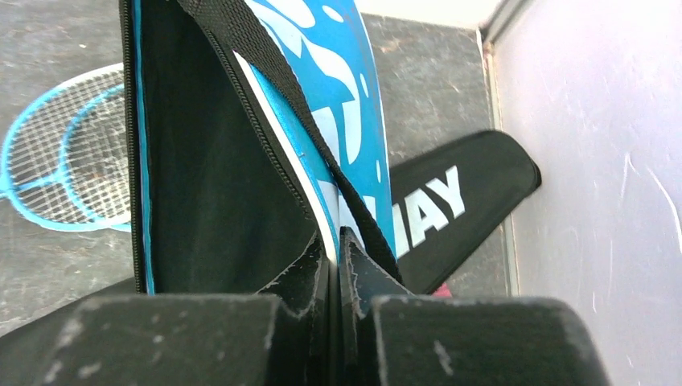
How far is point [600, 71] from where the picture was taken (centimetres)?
About 35.4 centimetres.
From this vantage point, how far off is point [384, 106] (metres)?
About 0.464 metres.
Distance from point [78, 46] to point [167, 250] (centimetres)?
About 38.9 centimetres.
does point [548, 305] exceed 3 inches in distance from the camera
Nope.
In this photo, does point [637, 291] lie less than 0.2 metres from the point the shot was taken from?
Nope.
